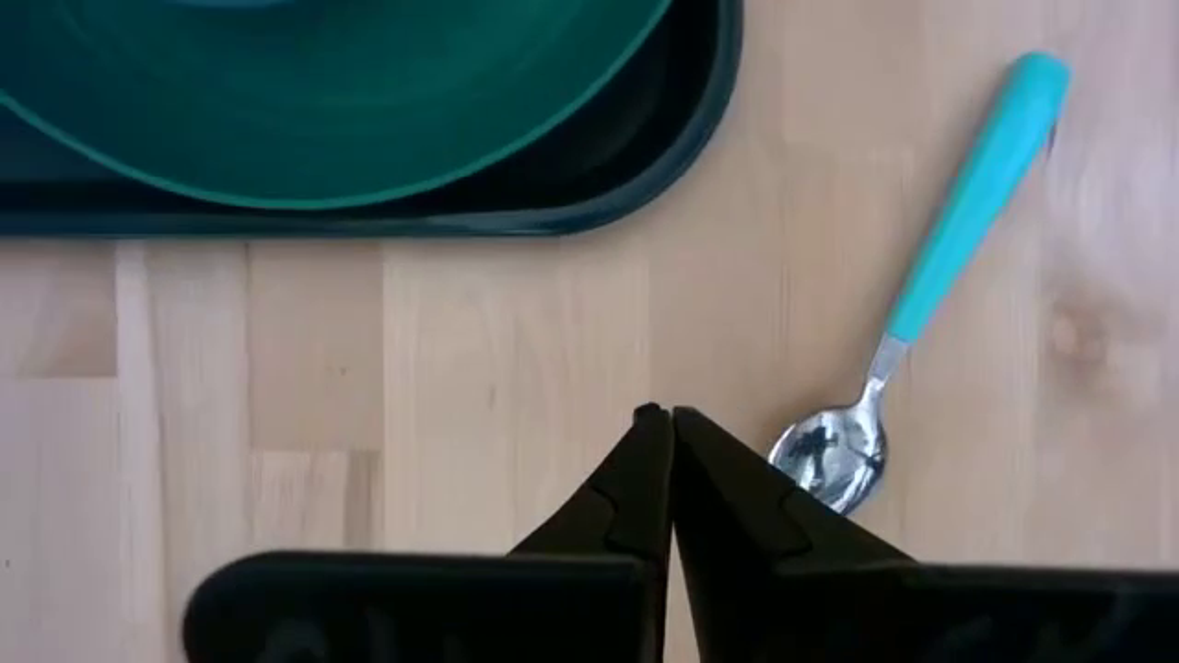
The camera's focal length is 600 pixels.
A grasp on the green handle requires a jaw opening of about 1.8 centimeters.
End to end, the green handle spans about 11.1 centimeters.
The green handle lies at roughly 20.3 centimeters from the camera.
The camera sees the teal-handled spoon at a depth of 20.7 centimeters.
